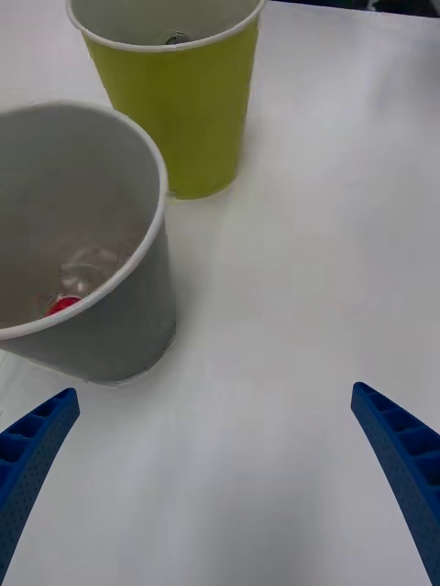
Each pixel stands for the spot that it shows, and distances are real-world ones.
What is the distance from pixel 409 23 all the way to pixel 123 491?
921 millimetres

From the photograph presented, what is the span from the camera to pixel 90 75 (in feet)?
2.132

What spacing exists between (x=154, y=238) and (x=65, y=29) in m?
0.747

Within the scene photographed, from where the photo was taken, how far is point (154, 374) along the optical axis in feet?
1.382

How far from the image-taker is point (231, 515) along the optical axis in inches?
14.11

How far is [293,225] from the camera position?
0.500 m

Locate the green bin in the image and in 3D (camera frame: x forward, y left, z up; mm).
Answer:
(183,92), at (372, 36, 210)

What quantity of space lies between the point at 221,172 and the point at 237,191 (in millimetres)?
38

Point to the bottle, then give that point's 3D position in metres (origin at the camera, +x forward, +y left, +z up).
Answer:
[77, 285], at (0.434, 0.171, 0.012)

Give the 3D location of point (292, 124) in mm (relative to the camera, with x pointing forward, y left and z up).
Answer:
(584, -121, 279)

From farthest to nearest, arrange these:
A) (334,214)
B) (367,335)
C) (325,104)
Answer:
(325,104)
(334,214)
(367,335)

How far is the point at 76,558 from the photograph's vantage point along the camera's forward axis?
1.141 feet

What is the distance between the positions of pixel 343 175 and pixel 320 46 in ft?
1.050

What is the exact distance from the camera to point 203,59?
34.7 cm

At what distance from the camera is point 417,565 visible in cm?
33.5

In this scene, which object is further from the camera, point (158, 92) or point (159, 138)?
point (159, 138)

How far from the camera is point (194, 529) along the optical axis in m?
0.354

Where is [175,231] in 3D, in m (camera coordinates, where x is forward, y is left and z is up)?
(0.507, 0.061, 0.090)

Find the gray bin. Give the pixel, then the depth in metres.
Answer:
[120,311], 0.254 metres

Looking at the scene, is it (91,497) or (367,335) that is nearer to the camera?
(91,497)
